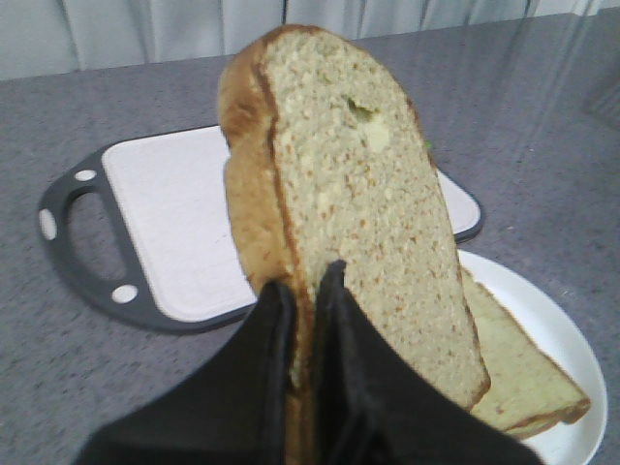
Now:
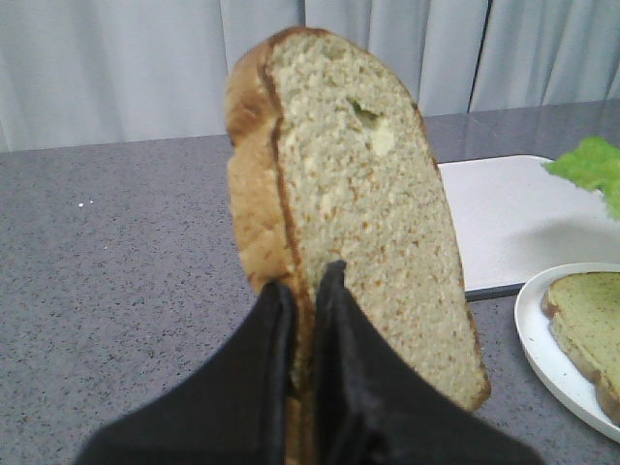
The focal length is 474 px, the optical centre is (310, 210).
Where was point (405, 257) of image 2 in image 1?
moved
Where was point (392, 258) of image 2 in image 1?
moved
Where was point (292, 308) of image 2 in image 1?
on the gripper
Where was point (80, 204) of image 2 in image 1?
out of view
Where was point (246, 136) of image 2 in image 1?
moved
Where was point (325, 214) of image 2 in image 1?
moved
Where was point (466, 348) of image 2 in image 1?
moved
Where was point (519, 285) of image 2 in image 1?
hidden
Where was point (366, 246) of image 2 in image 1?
moved
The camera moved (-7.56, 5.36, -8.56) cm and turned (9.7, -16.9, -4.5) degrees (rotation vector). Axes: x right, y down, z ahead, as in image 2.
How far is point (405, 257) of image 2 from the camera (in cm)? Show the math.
Match in image 1: it moved, so can't triangulate
Depth ≈ 16.3 cm
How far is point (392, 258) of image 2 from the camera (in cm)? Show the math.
Match in image 1: it moved, so can't triangulate
Depth ≈ 15.6 cm
